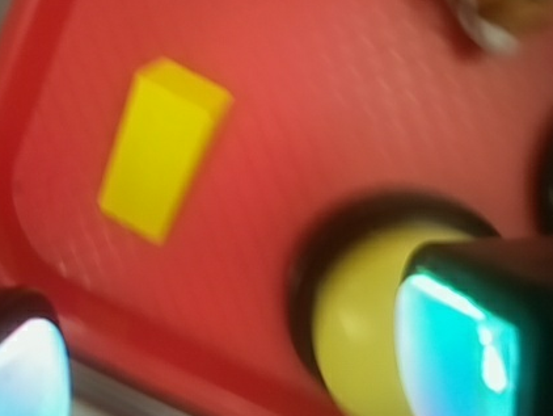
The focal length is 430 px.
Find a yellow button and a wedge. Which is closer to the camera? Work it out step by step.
Yellow button: at (371, 343), depth ~ 13.1 cm
Wedge: at (163, 146), depth ~ 15.3 cm
Compare the depths: 13.1 < 15.3
Closer: yellow button
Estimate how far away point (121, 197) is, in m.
0.165
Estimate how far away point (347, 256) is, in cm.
13.6
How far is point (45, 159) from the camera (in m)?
0.173
